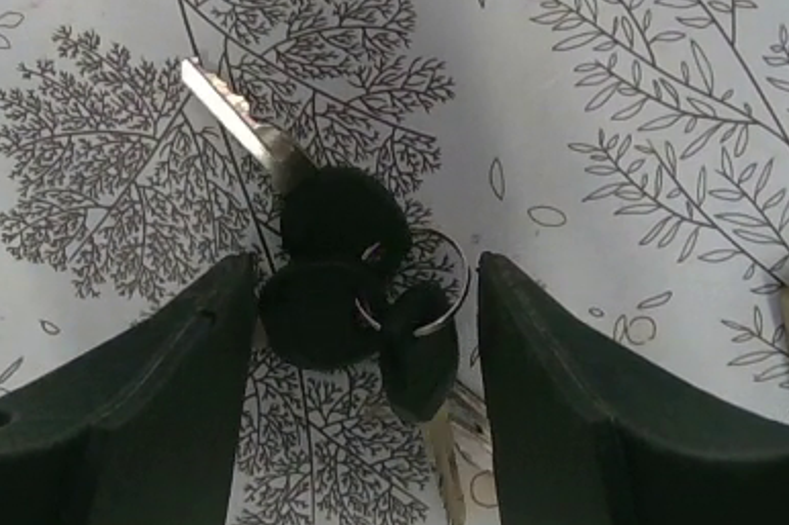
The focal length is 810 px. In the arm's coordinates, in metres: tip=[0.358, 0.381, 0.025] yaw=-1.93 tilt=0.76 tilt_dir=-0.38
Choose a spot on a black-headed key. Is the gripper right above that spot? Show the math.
Black-headed key: pixel (420, 333)
Spot straight below the gripper: (365, 271)
Gap right in the picture ≈ 0.011 m
Gap up in the picture ≈ -0.011 m
Picture right, in the arm's axes = (cos(yaw), sin(yaw)) = (cos(-1.93), sin(-1.93)) = (-0.352, -0.936)
Picture up, in the arm's axes = (-sin(yaw), cos(yaw)) = (0.936, -0.352)
Move = gap right · picture right + gap up · picture up = 0.011 · (-0.352, -0.936) + (-0.011) · (0.936, -0.352) = (-0.014, -0.006) m
New position = tip + move = (0.358, 0.381) + (-0.014, -0.006) = (0.344, 0.375) m
Length of the move = √((-0.014)² + (-0.006)²) = 0.015 m
Lined up (within 0.02 m)? 0.015 < 0.02, so yes
